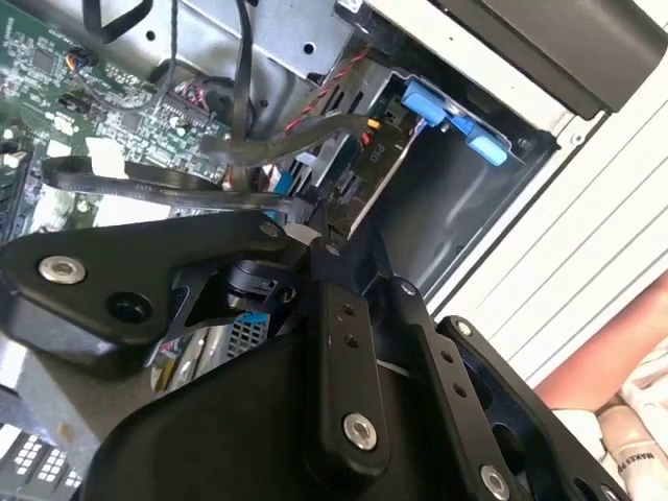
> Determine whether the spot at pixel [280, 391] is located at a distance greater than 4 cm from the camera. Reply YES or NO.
YES
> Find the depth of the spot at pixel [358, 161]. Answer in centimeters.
16.0
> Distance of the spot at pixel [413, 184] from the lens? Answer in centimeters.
25.8
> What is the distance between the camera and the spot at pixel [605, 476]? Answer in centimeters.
8.2
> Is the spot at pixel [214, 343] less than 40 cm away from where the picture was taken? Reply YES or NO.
YES
